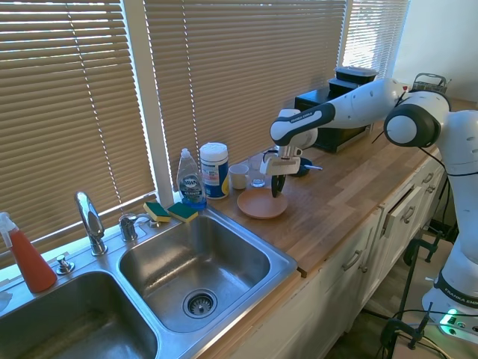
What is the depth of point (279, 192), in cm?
121.3
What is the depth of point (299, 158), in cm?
121.2
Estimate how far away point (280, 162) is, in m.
1.158
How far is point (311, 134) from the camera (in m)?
1.040
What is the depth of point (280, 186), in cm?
120.8
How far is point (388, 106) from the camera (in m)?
0.783
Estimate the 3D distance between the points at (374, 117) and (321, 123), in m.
0.144
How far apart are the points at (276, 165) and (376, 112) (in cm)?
42.5
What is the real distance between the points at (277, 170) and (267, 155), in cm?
7.5
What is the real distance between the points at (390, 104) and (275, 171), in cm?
47.9
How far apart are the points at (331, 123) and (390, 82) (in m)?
0.184
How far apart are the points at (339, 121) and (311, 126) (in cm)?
8.1
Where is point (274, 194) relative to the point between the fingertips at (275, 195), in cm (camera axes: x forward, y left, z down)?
-1.9, 0.8, -0.7
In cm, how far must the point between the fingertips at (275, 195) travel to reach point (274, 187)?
4.6
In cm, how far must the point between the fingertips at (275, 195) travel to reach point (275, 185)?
5.3
